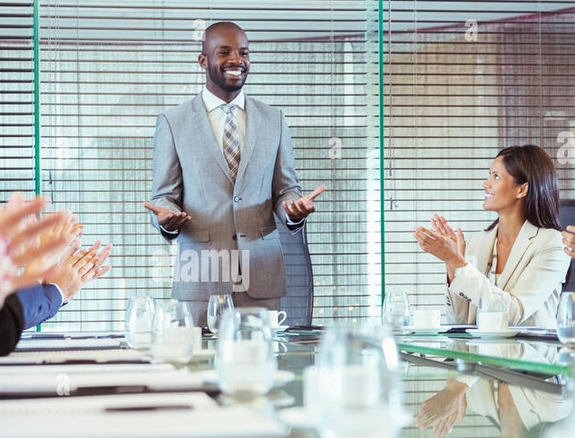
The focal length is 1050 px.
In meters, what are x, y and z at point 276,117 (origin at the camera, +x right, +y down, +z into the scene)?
(-0.05, -0.42, 4.47)

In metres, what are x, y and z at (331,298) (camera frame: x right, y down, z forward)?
(0.20, 0.37, 4.91)

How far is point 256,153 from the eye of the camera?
433cm

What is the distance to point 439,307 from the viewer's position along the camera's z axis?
203 inches

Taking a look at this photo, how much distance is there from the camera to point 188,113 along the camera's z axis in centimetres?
437

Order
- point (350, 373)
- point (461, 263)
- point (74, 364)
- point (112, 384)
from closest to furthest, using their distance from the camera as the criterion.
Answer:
1. point (350, 373)
2. point (112, 384)
3. point (74, 364)
4. point (461, 263)

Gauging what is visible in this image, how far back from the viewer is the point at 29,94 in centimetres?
462

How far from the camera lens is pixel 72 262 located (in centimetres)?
316

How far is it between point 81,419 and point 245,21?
3836mm

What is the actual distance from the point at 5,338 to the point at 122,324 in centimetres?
261

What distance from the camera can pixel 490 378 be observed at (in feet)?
6.69

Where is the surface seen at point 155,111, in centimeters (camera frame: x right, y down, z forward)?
(-59, -48, 469)

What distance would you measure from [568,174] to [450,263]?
1.52 m

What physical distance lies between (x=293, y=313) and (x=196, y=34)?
131 centimetres

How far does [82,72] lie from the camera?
4.60m

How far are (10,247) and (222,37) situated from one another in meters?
2.82

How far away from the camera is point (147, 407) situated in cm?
128

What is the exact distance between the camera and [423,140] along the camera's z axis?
510 centimetres

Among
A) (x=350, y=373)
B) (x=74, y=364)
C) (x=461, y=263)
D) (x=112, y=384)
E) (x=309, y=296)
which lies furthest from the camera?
(x=309, y=296)

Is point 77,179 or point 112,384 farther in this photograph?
point 77,179

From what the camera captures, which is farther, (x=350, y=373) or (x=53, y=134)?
(x=53, y=134)

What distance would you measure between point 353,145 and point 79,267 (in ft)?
6.56

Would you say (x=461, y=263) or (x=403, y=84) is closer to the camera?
(x=461, y=263)
